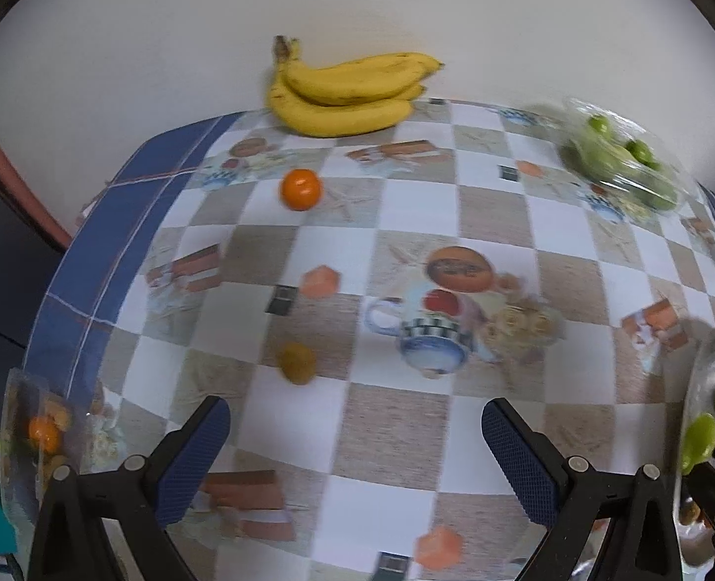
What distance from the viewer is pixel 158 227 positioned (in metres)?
0.293

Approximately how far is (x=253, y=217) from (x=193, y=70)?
0.343 m

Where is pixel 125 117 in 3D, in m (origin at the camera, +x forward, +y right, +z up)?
(0.409, -0.470, 0.365)

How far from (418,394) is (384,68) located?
33.4cm

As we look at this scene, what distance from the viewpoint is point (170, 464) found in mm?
60

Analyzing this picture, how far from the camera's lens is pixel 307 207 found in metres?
0.256

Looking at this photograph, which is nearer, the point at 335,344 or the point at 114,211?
the point at 335,344

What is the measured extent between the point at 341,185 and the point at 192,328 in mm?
184

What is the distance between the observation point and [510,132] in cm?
30.0

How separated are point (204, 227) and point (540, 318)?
0.309 meters

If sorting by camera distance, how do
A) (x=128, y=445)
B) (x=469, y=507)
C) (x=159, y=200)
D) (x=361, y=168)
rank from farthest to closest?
(x=159, y=200)
(x=361, y=168)
(x=128, y=445)
(x=469, y=507)

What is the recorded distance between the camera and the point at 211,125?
1.329 ft

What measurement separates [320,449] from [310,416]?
0.075 feet

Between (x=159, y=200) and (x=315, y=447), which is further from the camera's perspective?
(x=159, y=200)

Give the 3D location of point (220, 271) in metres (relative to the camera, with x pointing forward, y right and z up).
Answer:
(0.245, -0.119, 0.018)

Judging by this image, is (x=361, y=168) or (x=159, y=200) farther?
(x=159, y=200)

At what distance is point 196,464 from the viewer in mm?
71

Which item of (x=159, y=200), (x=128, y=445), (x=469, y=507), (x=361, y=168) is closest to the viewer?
(x=469, y=507)

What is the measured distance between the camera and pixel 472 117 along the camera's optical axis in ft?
1.051

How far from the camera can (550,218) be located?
229 millimetres

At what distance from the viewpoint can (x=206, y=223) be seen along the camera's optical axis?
0.278m

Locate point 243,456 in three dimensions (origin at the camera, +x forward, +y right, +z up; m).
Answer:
(0.169, -0.076, -0.109)

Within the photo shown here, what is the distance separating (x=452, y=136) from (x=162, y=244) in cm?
34.0
